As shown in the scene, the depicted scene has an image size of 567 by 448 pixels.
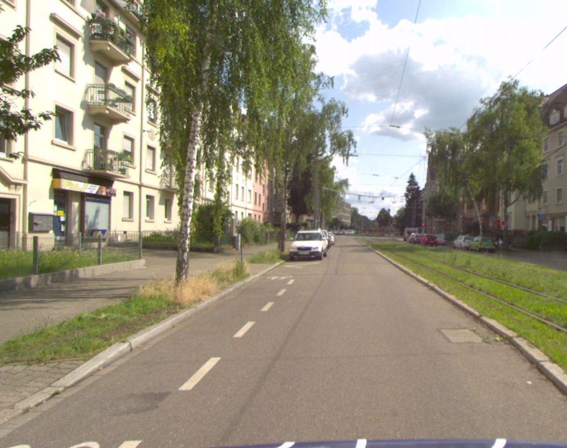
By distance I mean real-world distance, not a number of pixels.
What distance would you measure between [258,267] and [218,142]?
8.06 metres

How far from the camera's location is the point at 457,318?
7.07 metres

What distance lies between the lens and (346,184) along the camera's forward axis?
72278 millimetres

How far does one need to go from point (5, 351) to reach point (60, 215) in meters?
16.6

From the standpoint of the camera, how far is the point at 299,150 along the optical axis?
22547mm

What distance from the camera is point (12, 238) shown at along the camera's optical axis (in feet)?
60.8

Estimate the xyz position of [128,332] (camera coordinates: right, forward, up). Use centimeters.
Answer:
(-230, 697, -169)

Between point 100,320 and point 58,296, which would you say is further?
point 58,296

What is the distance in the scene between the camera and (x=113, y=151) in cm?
2500

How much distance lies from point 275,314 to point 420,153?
131 feet

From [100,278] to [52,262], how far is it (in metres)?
1.21

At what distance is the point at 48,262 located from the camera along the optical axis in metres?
12.3

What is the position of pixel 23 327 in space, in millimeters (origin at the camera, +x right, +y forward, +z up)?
(-3865, 7232, -1616)

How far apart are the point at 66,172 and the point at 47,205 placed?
1.89 meters

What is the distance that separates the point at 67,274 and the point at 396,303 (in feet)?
27.8

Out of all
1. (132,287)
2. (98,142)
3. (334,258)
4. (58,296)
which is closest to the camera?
(58,296)

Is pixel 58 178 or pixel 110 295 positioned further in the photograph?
pixel 58 178

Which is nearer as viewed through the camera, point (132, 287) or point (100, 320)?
point (100, 320)

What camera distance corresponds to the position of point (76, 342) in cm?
636

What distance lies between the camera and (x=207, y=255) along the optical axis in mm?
22591

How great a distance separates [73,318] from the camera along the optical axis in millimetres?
7951

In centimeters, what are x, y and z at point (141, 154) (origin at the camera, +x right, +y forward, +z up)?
(-832, 2798, 428)

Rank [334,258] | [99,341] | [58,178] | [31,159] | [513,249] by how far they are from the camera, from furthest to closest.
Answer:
[513,249], [334,258], [58,178], [31,159], [99,341]
